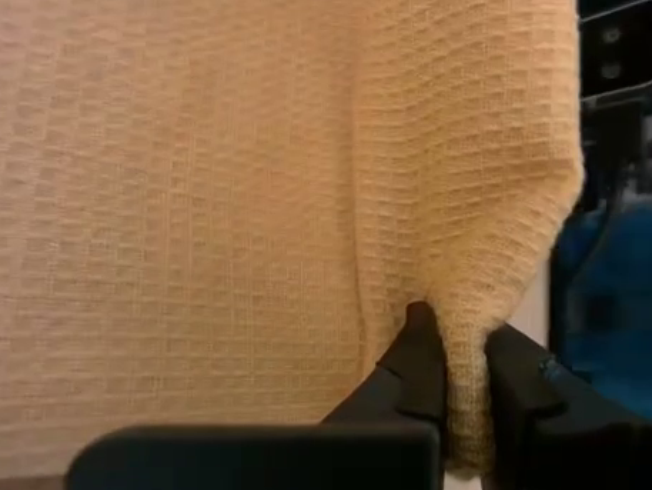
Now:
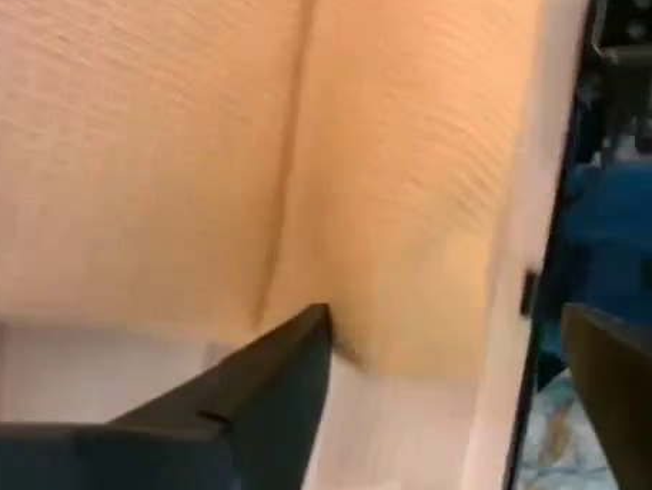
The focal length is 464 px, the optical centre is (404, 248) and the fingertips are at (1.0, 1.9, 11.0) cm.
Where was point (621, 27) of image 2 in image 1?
[595, 72]
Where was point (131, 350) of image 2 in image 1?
out of view
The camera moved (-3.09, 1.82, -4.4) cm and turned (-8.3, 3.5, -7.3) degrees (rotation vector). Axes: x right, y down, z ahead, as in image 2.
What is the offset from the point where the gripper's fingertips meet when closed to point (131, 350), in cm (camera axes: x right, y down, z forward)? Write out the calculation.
Same point in image 1: out of view, so can't triangulate
Estimated depth ≈ 10.7 cm
Right of the camera = (x − centre x) × depth / focal length = (131 − 404) × 10.7 / 464 = -6.3 cm
Down from the camera = (y − centre y) × depth / focal length = (350 − 248) × 10.7 / 464 = 2.4 cm
Offset = (right, down, depth) − fingertips = (-6.3, 2.4, 10.7) − (1.0, 1.9, 11.0) = (-7.3, 0.5, -0.3) cm
Would closing now pinch that exact spot? no
